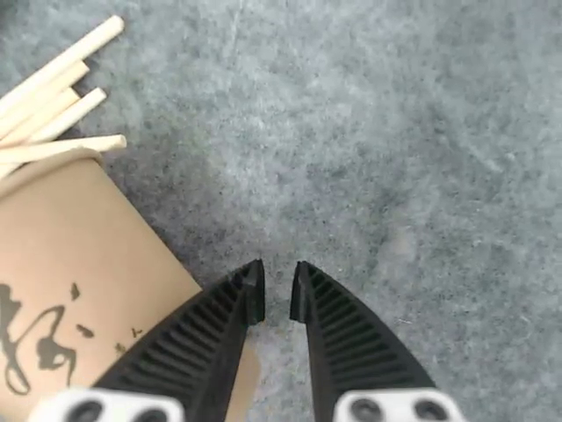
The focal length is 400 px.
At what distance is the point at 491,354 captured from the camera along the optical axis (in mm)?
153

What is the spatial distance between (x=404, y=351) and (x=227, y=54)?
118mm

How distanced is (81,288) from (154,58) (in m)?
0.09

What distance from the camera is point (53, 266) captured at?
0.328ft

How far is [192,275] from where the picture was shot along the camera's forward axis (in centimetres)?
15.7

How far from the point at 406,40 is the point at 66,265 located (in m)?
0.13

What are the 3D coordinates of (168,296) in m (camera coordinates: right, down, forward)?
(-0.033, 0.027, 0.121)

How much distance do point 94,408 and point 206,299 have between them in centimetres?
4.2

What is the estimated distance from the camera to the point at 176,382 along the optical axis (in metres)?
0.08

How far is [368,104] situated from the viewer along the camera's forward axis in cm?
15.0

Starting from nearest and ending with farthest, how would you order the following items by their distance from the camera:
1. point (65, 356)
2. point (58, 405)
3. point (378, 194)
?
point (58, 405), point (65, 356), point (378, 194)

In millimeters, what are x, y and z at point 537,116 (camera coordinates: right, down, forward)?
(96, -33, 147)

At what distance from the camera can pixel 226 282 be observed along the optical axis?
4.68 inches

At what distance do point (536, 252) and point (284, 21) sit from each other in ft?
0.42

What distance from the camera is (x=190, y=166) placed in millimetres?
154

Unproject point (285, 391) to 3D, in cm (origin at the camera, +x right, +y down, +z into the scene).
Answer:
(0.3, 7.2, 15.7)

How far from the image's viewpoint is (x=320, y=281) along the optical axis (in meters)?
0.12

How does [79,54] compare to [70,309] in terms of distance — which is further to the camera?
[79,54]

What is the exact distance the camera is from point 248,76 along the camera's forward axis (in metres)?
0.15

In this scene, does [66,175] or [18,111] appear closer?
[66,175]

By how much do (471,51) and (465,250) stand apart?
73mm

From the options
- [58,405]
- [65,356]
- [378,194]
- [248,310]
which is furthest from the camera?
[378,194]

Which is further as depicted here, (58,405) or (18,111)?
(18,111)
